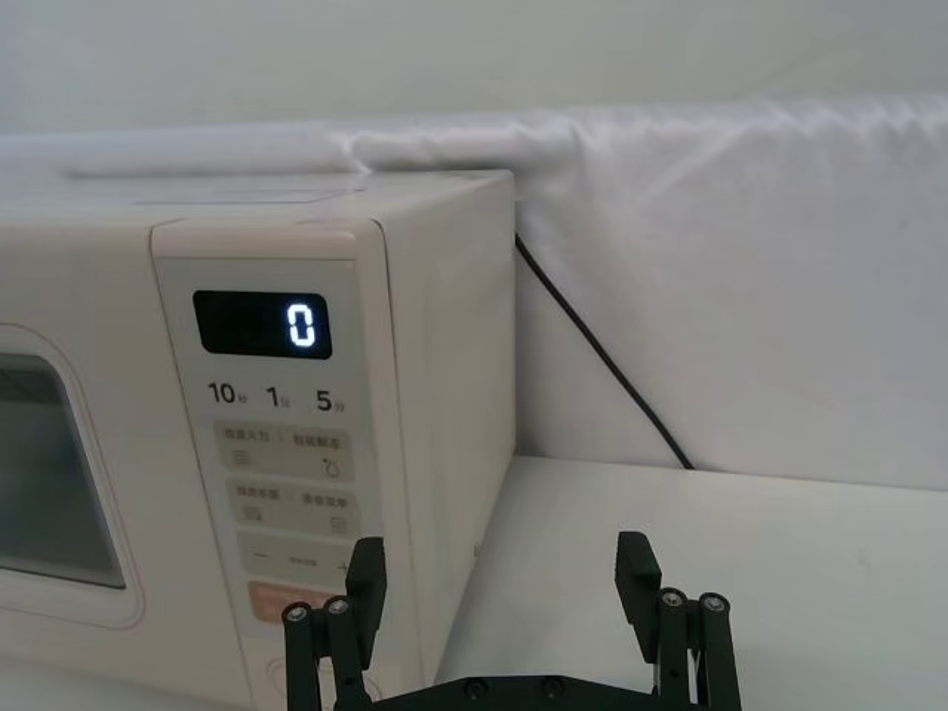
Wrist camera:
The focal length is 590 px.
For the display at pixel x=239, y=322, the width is 2.2 centimeters.
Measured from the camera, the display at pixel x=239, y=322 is 20.7 centimeters away.
